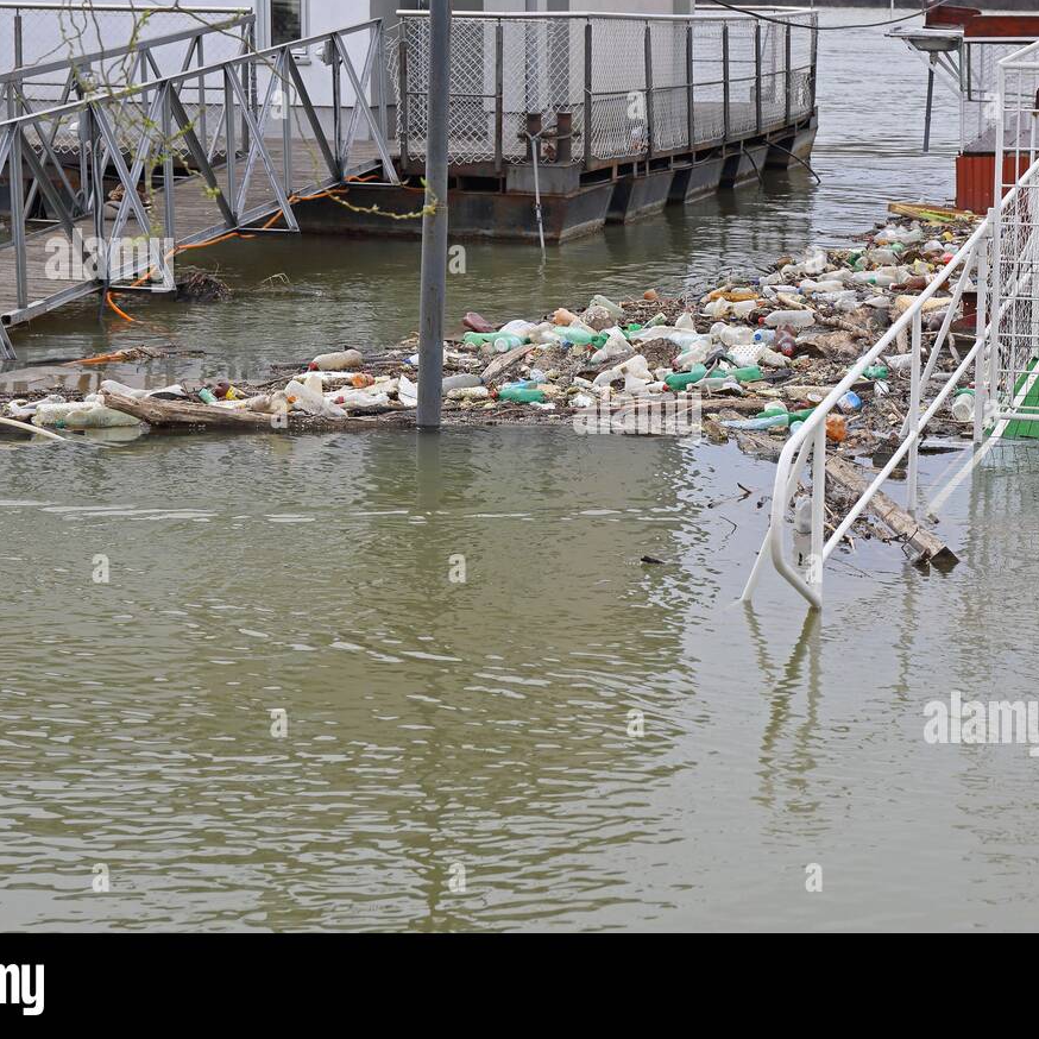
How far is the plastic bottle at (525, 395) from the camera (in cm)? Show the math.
Edge pixels: (497, 393), (546, 394)
Real size: about 26.5 cm
Size in pixels = sqrt((546 - 497)^2 + (394 - 393)^2) = 49 px
Focal length: about 1930 px
Depth = focal length * real size / size in pixels = 1930 * 26.5 / 49 = 1043.8 cm
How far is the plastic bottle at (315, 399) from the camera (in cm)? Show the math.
Edge pixels: (286, 385), (344, 418)
Real size: about 34.4 cm
Size in pixels = sqrt((344 - 286)^2 + (418 - 385)^2) = 67 px
Depth = focal length * real size / size in pixels = 1930 * 34.4 / 67 = 990.9 cm
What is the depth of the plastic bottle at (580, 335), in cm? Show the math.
Edge pixels: (553, 328), (605, 343)
Real size: about 33.3 cm
Size in pixels = sqrt((605 - 553)^2 + (343 - 328)^2) = 54 px
Depth = focal length * real size / size in pixels = 1930 * 33.3 / 54 = 1190.2 cm
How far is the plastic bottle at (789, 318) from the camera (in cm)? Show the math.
Edge pixels: (764, 319), (815, 319)
Real size: about 32.2 cm
Size in pixels = 815 - 764 = 51 px
Depth = focal length * real size / size in pixels = 1930 * 32.2 / 51 = 1218.5 cm
